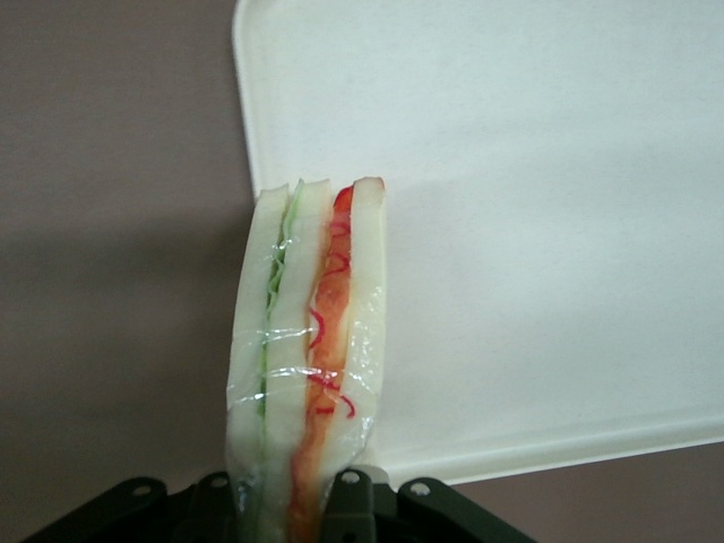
[request] I want to know how far point (597, 151) is from the camera. (Unit: cm)
[reply] 22.5
[request] In this picture, how far from the camera is the bare brown desk at (113, 283)? (Unit: cm)
[reply] 21.2
[request] Please tell me whether the sandwich at (308, 350) or the tray at (509, 225) is farther from the camera.
[reply] tray
[request] From the camera, how far is point (428, 480)? (Unit: cm)
[reply] 11.4
[request] Which is further off, point (666, 516) or point (591, 230)?
[reply] point (666, 516)
[request] Is point (432, 39) more than 28 cm from where the picture was taken? Yes or no?
[reply] No
[request] Between point (128, 370) and point (436, 513), which is at greater depth?
[reply] point (128, 370)
